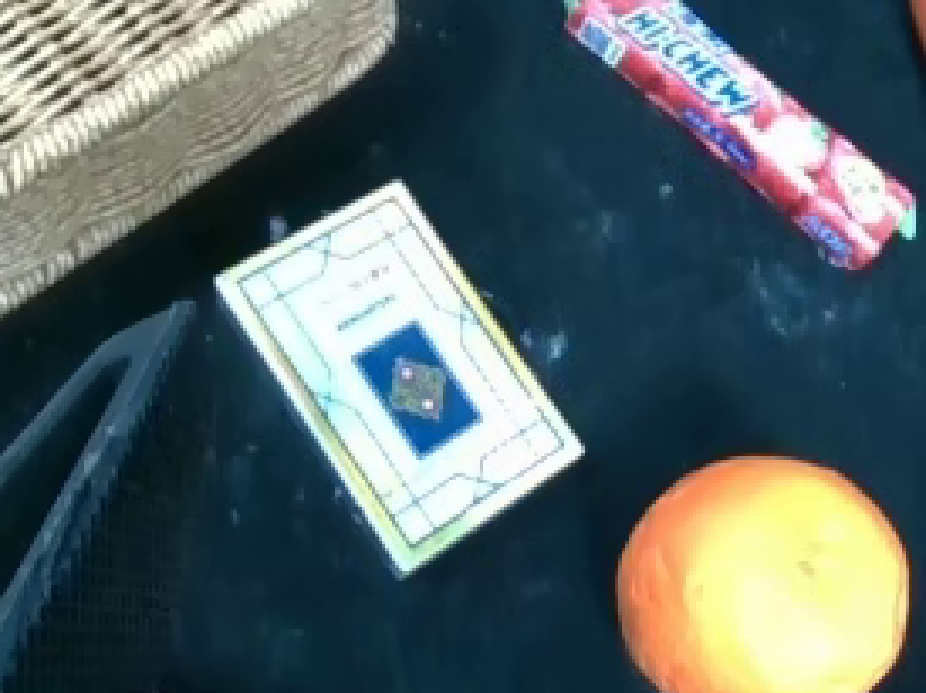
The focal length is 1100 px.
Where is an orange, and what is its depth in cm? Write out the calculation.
Position in the image: (762, 583)
Opposite edges: (620, 594), (907, 594)
Apparent size = 907 − 620 = 287 px
Actual size ≈ 7.0 cm
Distance = focal length × actual size / apparent size = 1100 × 7.0 / 287 = 26.8 cm
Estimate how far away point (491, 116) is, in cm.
34.4
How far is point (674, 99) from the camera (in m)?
0.349
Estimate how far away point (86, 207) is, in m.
0.279
